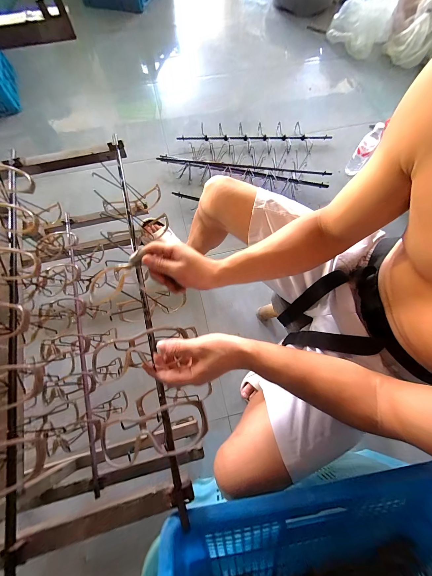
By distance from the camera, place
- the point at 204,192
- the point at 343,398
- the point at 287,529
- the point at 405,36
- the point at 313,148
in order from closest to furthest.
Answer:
the point at 343,398, the point at 287,529, the point at 204,192, the point at 313,148, the point at 405,36

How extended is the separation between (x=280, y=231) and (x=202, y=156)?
77.1 cm

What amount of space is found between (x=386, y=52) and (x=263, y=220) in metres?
1.641

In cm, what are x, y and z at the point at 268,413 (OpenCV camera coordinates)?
(9.4, 22.3, 41.3)

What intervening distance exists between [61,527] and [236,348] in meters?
0.336

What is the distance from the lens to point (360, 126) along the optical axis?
1.099 m

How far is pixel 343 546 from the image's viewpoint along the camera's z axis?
403 millimetres

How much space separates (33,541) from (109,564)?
1.449 ft

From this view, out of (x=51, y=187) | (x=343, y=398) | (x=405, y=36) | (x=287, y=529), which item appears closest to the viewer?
(x=343, y=398)

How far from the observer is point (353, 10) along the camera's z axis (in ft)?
4.047

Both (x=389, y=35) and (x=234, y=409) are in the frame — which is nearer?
(x=234, y=409)

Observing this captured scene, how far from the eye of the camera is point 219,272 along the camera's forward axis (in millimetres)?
350

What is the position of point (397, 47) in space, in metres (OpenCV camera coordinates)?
(0.971, -1.291, 1.243)

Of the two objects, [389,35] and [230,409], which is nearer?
[230,409]

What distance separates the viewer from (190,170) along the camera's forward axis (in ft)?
3.158

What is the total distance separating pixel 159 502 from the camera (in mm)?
325

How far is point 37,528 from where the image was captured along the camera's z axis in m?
0.318

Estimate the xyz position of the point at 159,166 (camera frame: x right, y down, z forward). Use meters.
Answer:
(-0.239, -0.510, 0.977)

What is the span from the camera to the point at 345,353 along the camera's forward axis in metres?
0.399

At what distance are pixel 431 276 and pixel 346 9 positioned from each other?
1824mm

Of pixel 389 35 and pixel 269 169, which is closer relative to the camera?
pixel 269 169

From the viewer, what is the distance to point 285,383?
12.51 inches

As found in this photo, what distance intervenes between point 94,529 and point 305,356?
1.207ft
